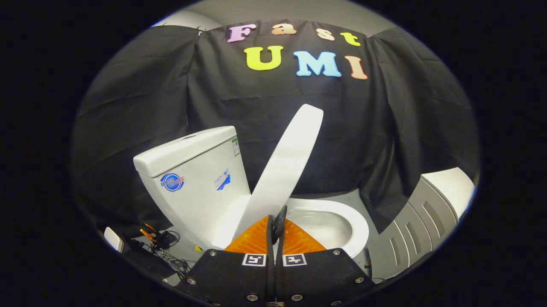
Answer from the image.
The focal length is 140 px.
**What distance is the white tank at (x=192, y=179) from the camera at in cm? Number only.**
25

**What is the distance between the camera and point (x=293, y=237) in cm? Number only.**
10

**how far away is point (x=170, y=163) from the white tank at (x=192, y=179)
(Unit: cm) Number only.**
7

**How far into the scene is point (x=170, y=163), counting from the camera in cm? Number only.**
20

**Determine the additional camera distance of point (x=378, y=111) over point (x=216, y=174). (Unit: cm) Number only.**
51

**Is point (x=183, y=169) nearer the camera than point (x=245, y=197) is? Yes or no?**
Yes

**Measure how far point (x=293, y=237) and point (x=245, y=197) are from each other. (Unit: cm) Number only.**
42

